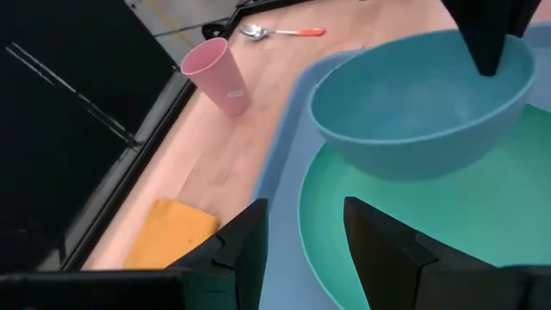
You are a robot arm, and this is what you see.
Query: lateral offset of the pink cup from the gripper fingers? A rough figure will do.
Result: 102mm left
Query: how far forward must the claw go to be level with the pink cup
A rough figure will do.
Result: 344mm
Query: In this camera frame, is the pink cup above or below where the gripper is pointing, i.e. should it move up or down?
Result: up
